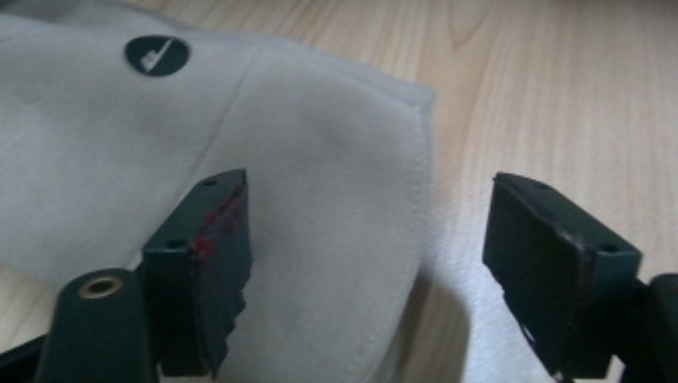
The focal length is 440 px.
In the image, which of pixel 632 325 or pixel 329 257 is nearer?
pixel 632 325

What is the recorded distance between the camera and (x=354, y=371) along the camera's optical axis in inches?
3.28

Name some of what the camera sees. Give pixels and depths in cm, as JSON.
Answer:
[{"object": "round black logo", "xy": [156, 55], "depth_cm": 10.2}]

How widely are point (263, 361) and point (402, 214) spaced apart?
0.139 feet

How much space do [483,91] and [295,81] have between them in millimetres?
76

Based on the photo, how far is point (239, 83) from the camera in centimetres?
10.4

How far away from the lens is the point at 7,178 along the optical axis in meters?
0.093

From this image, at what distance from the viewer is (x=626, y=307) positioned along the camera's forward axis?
2.66 inches

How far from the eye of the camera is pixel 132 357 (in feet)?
0.159

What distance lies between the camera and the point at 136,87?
3.92 inches

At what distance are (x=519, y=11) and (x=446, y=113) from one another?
6.7cm

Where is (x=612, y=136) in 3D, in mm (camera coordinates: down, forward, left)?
(-19, 148, -92)

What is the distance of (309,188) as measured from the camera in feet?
0.325

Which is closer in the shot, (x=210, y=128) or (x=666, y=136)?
(x=210, y=128)

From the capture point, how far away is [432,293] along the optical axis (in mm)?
114

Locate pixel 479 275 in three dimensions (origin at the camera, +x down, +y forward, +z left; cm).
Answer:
(2.2, 11.8, -3.7)

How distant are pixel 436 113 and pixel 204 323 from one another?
0.106m

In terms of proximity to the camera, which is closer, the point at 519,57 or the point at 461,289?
the point at 461,289
